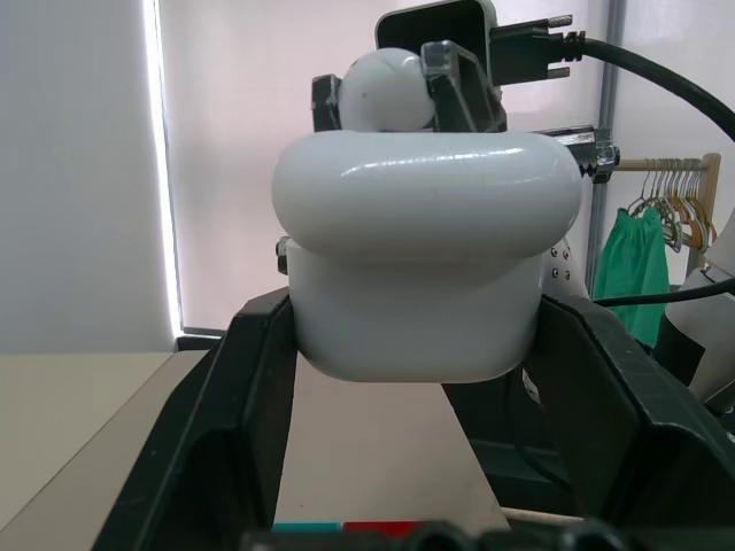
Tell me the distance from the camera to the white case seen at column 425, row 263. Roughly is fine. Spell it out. Eight centimetres.
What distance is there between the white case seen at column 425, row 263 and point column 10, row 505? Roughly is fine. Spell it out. Forty-seven centimetres.
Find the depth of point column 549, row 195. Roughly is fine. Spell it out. Seven centimetres.
